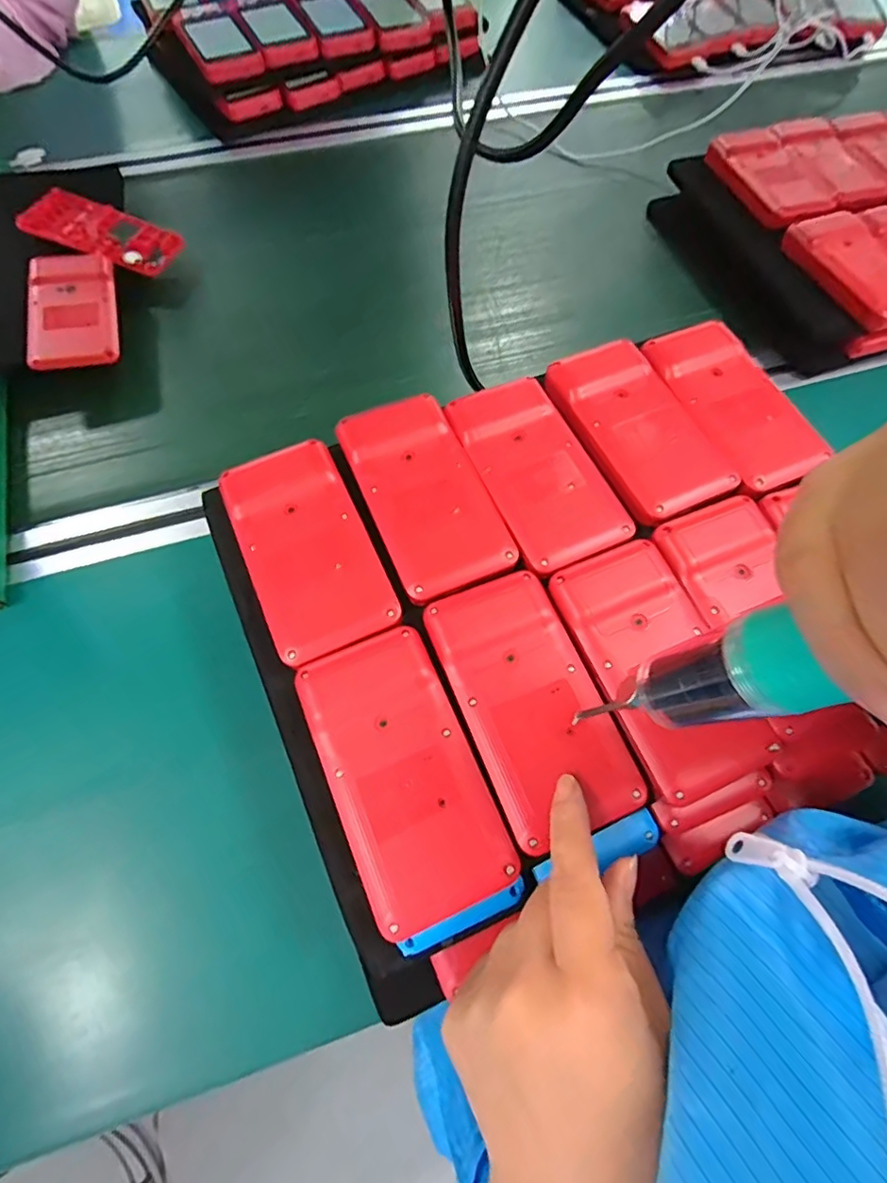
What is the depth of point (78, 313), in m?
0.420
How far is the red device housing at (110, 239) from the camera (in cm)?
47.1
